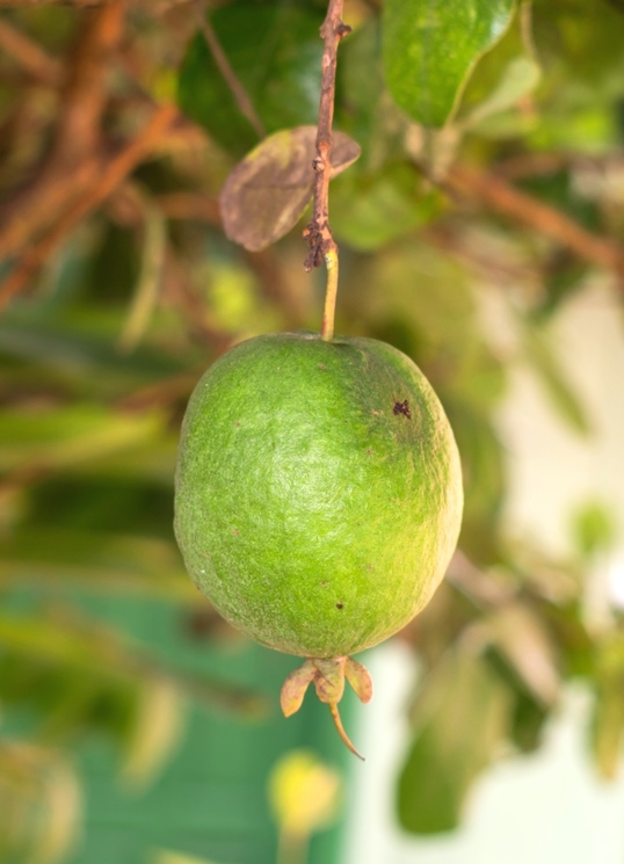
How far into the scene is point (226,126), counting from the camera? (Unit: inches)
14.0 inches

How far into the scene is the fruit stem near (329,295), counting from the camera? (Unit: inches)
10.1 inches

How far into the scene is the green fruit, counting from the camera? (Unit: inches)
9.8 inches

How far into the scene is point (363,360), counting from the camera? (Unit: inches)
10.5 inches

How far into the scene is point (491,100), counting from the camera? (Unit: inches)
13.1 inches

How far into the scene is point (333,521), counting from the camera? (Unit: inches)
9.8 inches

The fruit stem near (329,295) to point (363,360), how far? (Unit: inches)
0.6 inches

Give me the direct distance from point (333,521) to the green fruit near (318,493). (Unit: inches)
0.2 inches

